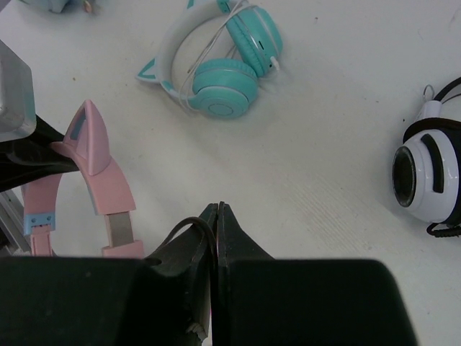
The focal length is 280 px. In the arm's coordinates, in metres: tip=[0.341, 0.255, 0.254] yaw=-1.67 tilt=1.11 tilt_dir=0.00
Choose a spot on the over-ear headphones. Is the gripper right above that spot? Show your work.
Over-ear headphones: at (225, 84)
Where the gripper would land: (263, 226)
Offset right in the image: about -0.035 m
Offset up in the image: about 0.165 m
Image right, in the arm's axes = (cos(yaw), sin(yaw)) = (cos(-1.67), sin(-1.67)) = (-0.099, -0.995)
Image up, in the arm's axes = (-sin(yaw), cos(yaw)) = (0.995, -0.099)
Move = offset right * image right + offset up * image up = -0.035 * (-0.099, -0.995) + 0.165 * (0.995, -0.099) = (0.168, 0.018) m
Goal = tip + move = (0.341, 0.255) + (0.168, 0.018) = (0.509, 0.273) m
Distance to move = sqrt(0.168^2 + 0.018^2) = 0.169 m
Lined up (within 0.02 m)? 0.169 >= 0.02, so no
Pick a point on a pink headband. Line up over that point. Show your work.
Pink headband: at (85, 143)
Where the gripper would land: (263, 226)
Offset right in the image: about -0.104 m
Offset up in the image: about 0.049 m
Image right, in the arm's axes = (cos(yaw), sin(yaw)) = (cos(-1.67), sin(-1.67)) = (-0.099, -0.995)
Image up, in the arm's axes = (-sin(yaw), cos(yaw)) = (0.995, -0.099)
Move = offset right * image right + offset up * image up = -0.104 * (-0.099, -0.995) + 0.049 * (0.995, -0.099) = (0.059, 0.099) m
Goal = tip + move = (0.341, 0.255) + (0.059, 0.099) = (0.400, 0.354) m
Distance to move = sqrt(0.059^2 + 0.099^2) = 0.115 m
Lined up before moving (within 0.02 m)? 0.115 >= 0.02, so no
